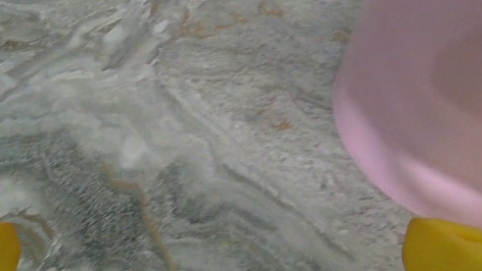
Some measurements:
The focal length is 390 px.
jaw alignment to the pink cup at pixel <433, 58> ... right: 6.1 cm, up: 3.7 cm
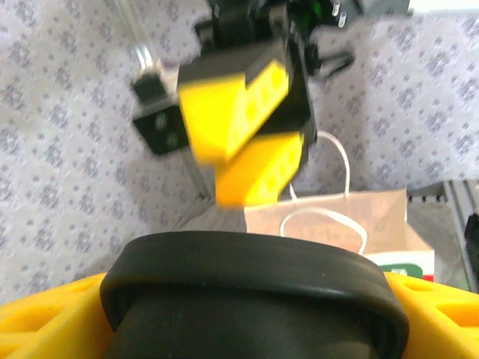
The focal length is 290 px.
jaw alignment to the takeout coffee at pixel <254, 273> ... right: 0.1 cm, up: 3.1 cm
